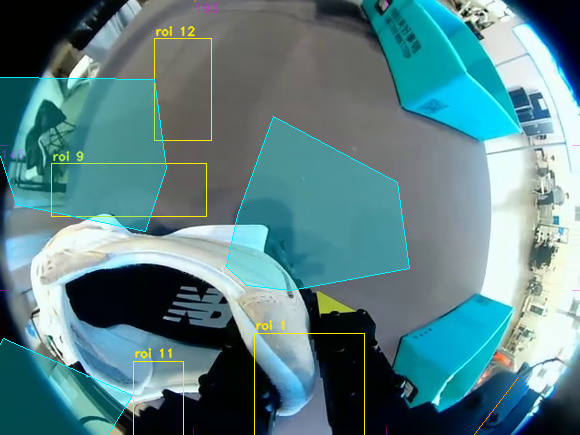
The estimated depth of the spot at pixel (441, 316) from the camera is 30 centimeters.
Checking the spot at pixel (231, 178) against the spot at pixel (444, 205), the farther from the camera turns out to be the spot at pixel (444, 205).
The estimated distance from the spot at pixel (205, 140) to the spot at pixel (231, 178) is 6 centimeters.
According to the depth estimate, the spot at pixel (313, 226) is 23 centimeters from the camera.
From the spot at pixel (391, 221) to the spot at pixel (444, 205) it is 13 centimeters.
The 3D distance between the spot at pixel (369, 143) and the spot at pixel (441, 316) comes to 39 centimeters.
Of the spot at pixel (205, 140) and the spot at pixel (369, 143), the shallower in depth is the spot at pixel (205, 140).
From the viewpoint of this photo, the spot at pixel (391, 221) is 25 centimeters away.
